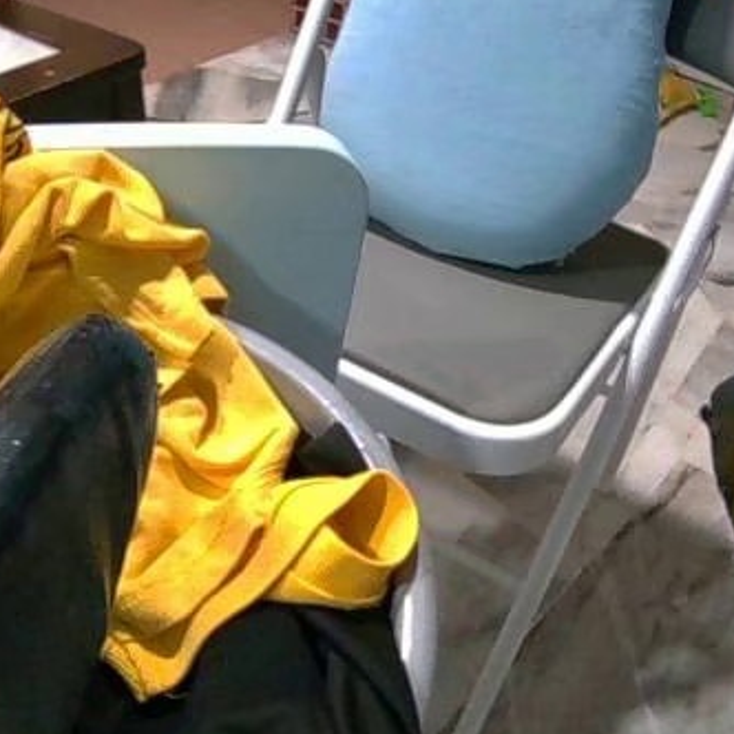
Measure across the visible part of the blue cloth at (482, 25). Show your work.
True size ≈ 28.3 cm
Opposite edges: (352, 3), (661, 57)
Apparent size = √((661 − 352)² + (57 − 3)²) = 314 px
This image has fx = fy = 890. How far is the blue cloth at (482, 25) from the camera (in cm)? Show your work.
Distance = focal length × true size ÷ apparent size = 890 × 28.3 ÷ 314 = 80.2 cm
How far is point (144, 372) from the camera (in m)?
0.098
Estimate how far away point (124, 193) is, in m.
0.420
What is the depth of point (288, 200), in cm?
48.0
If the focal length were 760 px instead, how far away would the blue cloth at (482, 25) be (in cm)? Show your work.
Distance = focal length × true size ÷ apparent size = 760 × 28.3 ÷ 314 = 68.5 cm
